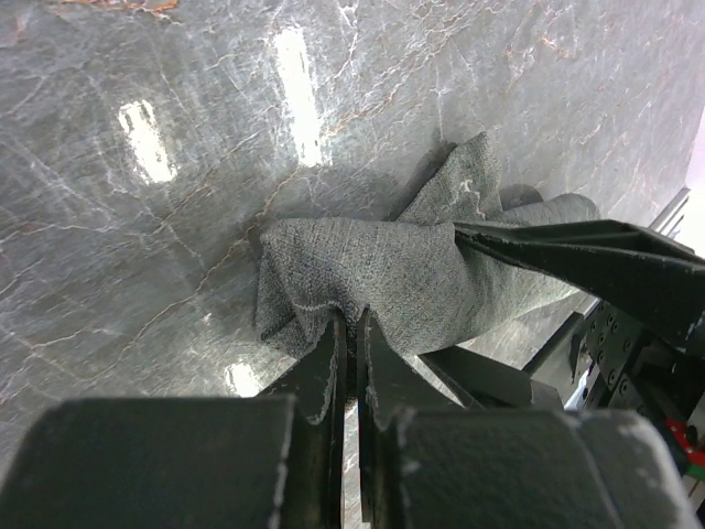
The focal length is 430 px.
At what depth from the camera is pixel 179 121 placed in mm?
120

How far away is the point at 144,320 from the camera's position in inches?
5.09

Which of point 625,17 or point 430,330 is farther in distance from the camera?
point 625,17

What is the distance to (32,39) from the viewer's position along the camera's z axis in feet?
0.307

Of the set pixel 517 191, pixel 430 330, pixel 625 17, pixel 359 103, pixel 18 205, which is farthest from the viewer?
pixel 625 17

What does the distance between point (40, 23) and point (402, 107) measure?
122 mm

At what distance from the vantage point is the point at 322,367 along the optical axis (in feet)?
0.308

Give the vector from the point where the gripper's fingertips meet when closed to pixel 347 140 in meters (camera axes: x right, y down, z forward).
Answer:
(-0.003, -0.066, 0.014)

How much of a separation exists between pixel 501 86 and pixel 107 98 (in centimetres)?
18.8

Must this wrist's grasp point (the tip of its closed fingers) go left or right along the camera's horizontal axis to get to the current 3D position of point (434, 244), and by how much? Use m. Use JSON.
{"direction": "right", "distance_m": 0.034}

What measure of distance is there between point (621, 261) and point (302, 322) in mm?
107

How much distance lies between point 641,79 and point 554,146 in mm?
160

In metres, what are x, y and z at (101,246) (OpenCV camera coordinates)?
(-0.069, -0.005, 0.115)

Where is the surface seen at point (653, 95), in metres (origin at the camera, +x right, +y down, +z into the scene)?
(0.278, -0.161, 0.402)

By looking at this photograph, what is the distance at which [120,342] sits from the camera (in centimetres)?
12.6

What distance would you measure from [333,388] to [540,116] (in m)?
0.242

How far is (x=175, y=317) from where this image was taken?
5.37 inches

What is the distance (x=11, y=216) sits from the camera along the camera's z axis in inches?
3.94

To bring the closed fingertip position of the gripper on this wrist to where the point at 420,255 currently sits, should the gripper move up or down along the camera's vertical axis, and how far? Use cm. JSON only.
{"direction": "up", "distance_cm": 2.3}

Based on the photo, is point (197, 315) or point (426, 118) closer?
point (197, 315)

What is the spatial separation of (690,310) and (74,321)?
167 millimetres

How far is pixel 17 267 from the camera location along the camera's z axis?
10.4cm

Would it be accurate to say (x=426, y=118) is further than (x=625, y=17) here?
No

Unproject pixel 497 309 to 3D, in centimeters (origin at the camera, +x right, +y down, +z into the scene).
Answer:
(7.3, 2.3, 22.7)

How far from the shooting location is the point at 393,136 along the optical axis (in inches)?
7.08

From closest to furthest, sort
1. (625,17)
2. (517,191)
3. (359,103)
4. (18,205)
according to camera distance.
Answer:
(18,205)
(359,103)
(517,191)
(625,17)

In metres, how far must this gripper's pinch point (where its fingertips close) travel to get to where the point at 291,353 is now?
0.031
